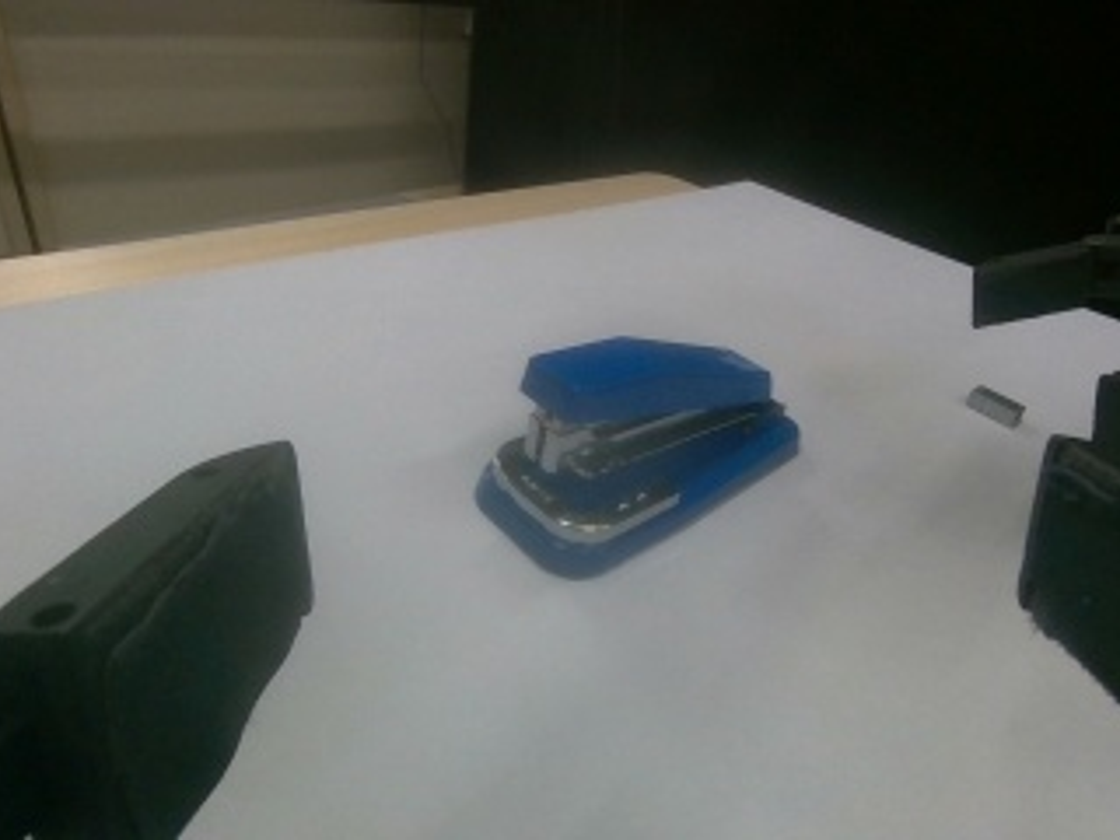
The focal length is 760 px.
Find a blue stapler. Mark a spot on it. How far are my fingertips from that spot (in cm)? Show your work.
Where the fingertips would meet: at (653, 470), depth: about 11.4 cm
Blue stapler: at (656, 428), depth: about 26.5 cm
Ahead = object depth - fingertip depth = 26.5 - 11.4 = 15.1 cm
Right of the fingertips: about 1.4 cm
Down from the fingertips: about -0.5 cm
Straight-line distance = sqrt(ahead^2 + right^2 + down^2) = sqrt(15.1^2 + 1.4^2 + (-0.5)^2) = 15.2 cm
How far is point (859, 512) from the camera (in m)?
0.29
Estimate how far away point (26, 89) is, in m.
1.16
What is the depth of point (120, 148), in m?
1.29
